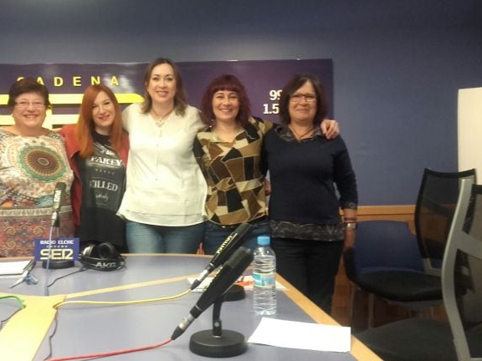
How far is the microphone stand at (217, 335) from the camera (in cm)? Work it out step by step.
Edges: (220, 298), (219, 357)
Actual size across the line of sight ≈ 13.4 cm
Size in pixels = sqrt((220 - 219)^2 + (357 - 298)^2) = 59 px
Focal length ≈ 520 px
Depth = focal length * actual size / size in pixels = 520 * 13.4 / 59 = 118.1 cm
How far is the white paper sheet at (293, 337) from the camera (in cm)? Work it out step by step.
Edges: (253, 331), (350, 342)
Actual size across the line of sight ≈ 23.2 cm
Size in pixels = sqrt((350 - 253)^2 + (342 - 331)^2) = 98 px
Depth = focal length * actual size / size in pixels = 520 * 23.2 / 98 = 123.1 cm
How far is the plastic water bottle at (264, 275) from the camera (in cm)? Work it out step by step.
Edges: (262, 235), (264, 316)
Actual size across the line of sight ≈ 23.2 cm
Size in pixels = sqrt((264 - 262)^2 + (316 - 235)^2) = 81 px
Depth = focal length * actual size / size in pixels = 520 * 23.2 / 81 = 148.9 cm
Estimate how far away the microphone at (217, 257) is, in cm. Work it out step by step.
Edges: (250, 223), (189, 290)
Actual size across the line of sight ≈ 23.0 cm
Size in pixels = sqrt((250 - 189)^2 + (290 - 223)^2) = 91 px
Depth = focal length * actual size / size in pixels = 520 * 23.0 / 91 = 131.4 cm
